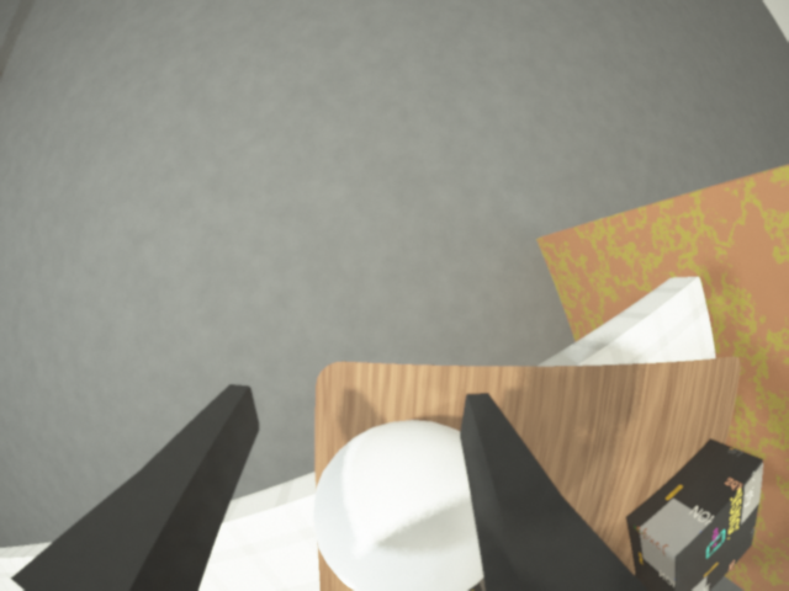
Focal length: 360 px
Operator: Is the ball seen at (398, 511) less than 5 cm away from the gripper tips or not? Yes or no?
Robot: Yes
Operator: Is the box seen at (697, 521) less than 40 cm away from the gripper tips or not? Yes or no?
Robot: Yes
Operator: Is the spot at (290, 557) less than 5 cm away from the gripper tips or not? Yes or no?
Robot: No
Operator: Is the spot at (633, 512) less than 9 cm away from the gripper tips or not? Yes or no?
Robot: No
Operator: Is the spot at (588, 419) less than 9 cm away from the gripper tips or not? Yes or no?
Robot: No
